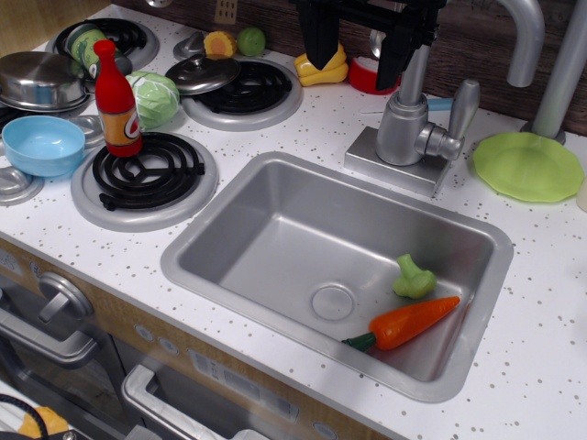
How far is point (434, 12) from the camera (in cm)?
32.5
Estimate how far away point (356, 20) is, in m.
0.354
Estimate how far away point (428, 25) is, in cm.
33.2
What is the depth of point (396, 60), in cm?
34.8
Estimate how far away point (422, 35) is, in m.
0.337
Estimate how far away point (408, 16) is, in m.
0.331
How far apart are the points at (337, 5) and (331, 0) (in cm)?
0.5
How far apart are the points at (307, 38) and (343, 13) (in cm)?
3.1
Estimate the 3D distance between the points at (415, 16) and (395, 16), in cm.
1.7
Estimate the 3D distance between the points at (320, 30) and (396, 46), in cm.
5.8
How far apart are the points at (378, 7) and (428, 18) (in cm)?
3.6
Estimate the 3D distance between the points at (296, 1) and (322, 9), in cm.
2.3
